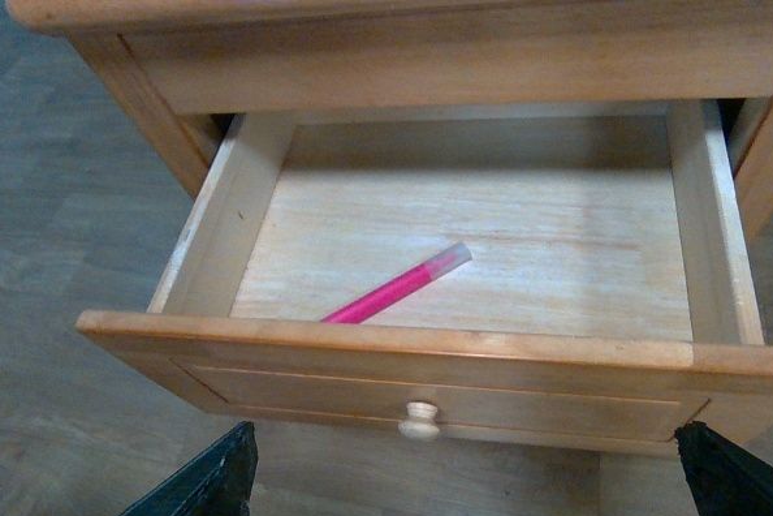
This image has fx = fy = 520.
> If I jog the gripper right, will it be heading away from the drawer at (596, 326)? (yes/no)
no
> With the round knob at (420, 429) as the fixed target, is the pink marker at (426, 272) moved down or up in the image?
down
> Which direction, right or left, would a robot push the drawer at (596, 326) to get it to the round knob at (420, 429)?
left
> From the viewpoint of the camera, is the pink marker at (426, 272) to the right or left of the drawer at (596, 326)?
left
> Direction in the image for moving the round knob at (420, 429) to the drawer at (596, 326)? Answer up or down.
up
